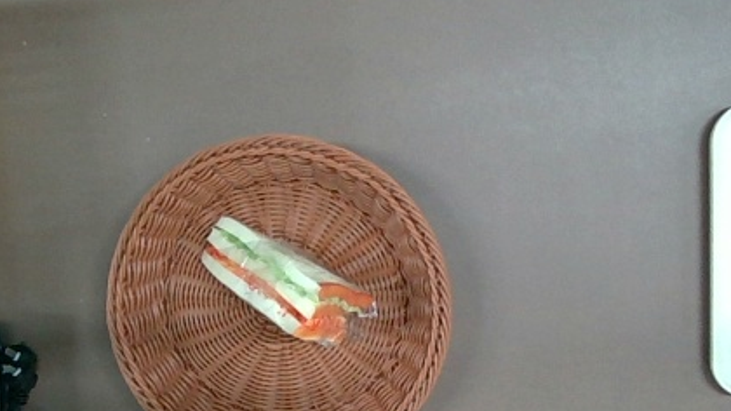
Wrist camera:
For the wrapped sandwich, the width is 2.2 inches.
